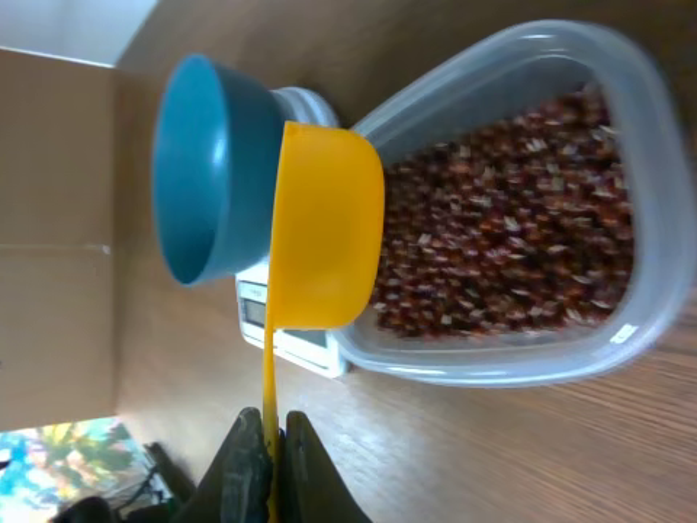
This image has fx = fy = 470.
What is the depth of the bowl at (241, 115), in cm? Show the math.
Physical span ≈ 14.2 cm
Edges: (201, 282), (226, 69)
Span in pixels = sqrt((226 - 201)^2 + (282 - 69)^2) = 214 px
Distance from the camera = focal length * physical span / span in pixels = 470 * 14.2 / 214 = 31.2 cm
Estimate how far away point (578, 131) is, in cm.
17.4
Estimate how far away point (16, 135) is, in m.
1.001
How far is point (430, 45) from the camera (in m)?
0.281
